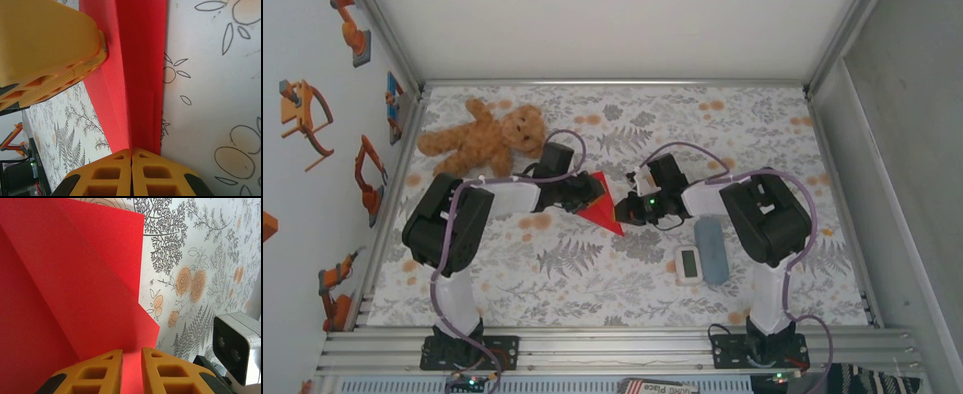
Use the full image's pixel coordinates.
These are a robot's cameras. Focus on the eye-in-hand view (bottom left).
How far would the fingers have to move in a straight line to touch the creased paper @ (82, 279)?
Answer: Around 5 centimeters, I'd say.
